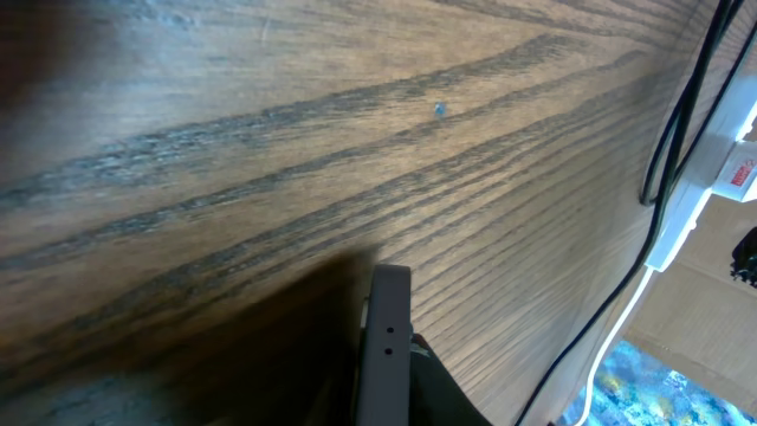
Is the gripper going to be short of the socket at pixel x=728, y=154 even after moving 60 centimetres in the direction it points? (yes/no) No.
Compared with the jaws, is the socket at pixel x=728, y=154 on the left or the right? Reply in plain English. To reach the socket at pixel x=728, y=154, the hand has to go right.
